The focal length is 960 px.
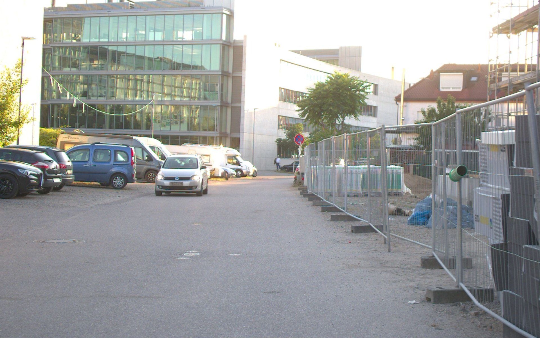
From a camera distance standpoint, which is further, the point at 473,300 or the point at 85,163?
the point at 85,163

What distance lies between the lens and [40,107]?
151 ft

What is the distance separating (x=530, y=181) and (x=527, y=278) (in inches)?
32.1

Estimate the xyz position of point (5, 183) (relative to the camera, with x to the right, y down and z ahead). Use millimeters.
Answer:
(-7643, 516, 28068)

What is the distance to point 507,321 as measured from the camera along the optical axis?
792cm

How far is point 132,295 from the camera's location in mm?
10338

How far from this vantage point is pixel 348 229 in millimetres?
19816

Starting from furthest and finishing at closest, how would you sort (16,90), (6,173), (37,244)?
(16,90) > (6,173) > (37,244)

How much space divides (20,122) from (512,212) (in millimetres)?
35079

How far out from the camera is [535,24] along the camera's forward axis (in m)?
31.4

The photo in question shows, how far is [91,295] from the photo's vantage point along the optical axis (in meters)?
10.3

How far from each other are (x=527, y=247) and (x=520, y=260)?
1.61 feet

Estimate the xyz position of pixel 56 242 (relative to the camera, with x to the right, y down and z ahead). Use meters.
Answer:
(-3.55, 1.28, 16.16)

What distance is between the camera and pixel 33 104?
45.4 metres

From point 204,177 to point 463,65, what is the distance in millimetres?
43325

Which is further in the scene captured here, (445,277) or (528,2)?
(528,2)

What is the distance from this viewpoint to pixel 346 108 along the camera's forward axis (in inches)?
2110

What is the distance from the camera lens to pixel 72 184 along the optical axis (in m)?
34.3

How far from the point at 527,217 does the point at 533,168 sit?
15.1 inches

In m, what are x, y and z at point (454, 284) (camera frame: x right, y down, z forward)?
(2.22, 1.41, 11.50)

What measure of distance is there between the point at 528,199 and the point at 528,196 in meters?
0.03

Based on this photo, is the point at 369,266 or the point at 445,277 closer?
the point at 445,277

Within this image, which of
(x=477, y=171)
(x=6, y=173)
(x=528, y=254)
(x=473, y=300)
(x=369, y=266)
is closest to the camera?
(x=528, y=254)
